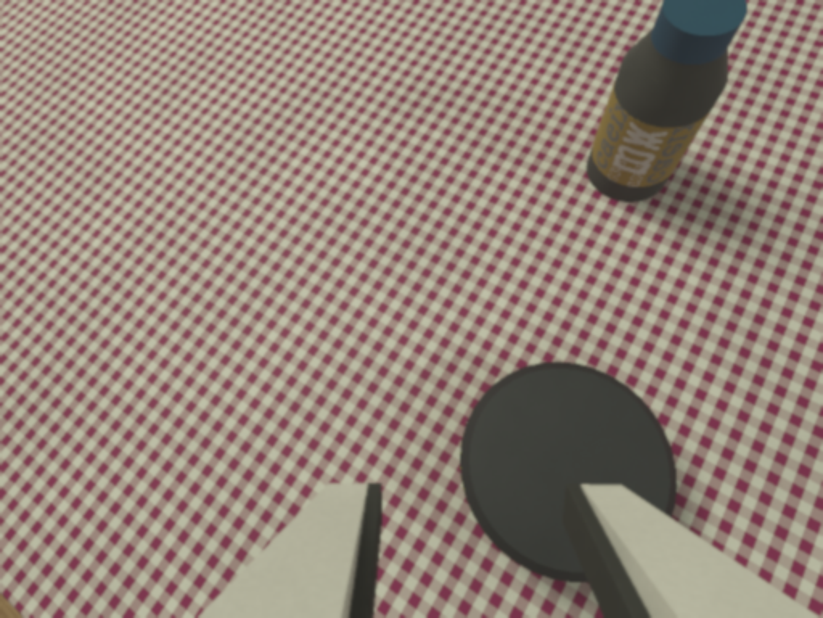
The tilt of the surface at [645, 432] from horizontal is 1°.
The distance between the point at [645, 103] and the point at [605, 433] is 0.14 m.
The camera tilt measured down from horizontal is 68°.
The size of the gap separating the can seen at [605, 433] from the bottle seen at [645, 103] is 0.11 m.
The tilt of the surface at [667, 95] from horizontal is 65°.
